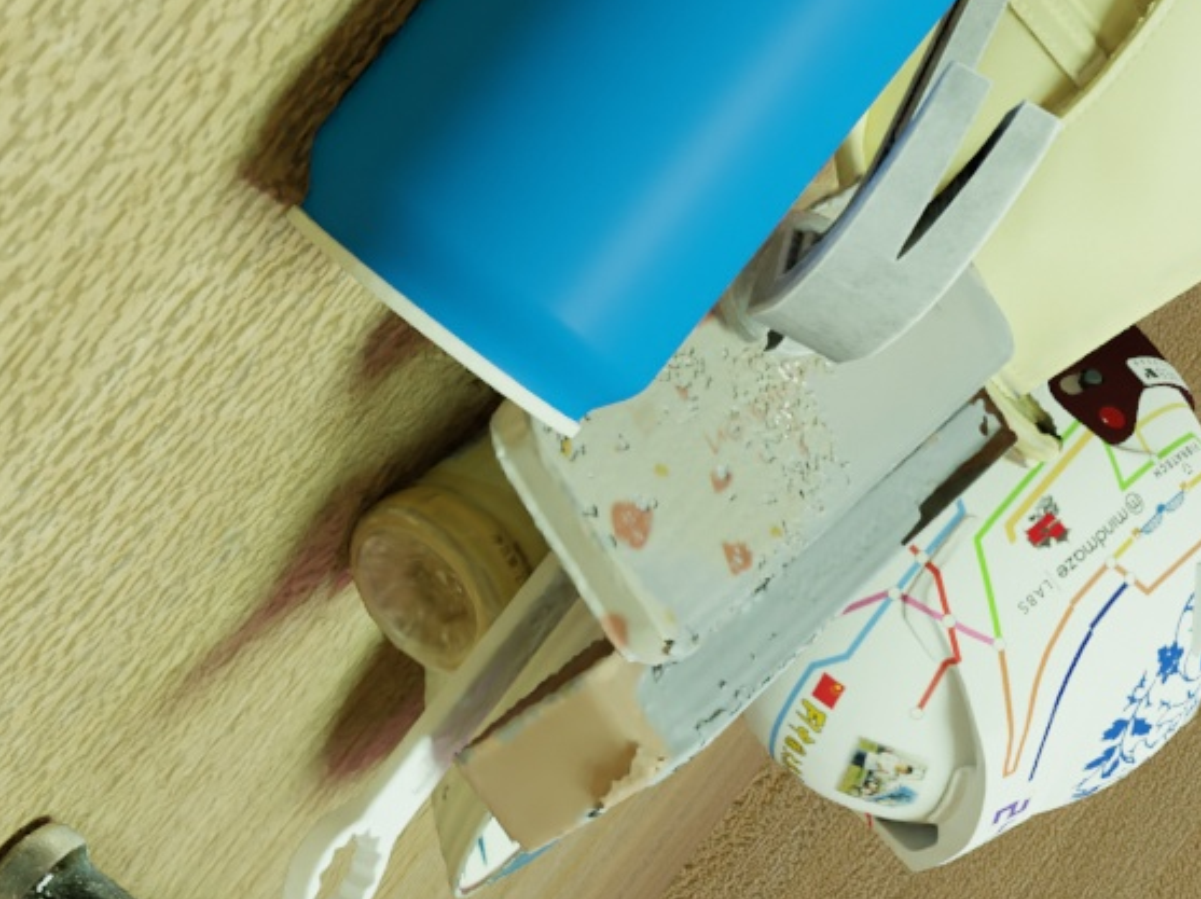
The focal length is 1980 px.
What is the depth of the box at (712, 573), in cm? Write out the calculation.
Opposite edges: (463, 775), (970, 268)
True size ≈ 19.9 cm
Size in the image = √((970 − 463)² + (775 − 268)²) = 717 px
Distance from the camera = focal length × true size ÷ size in the image = 1980 × 19.9 ÷ 717 = 55.0 cm
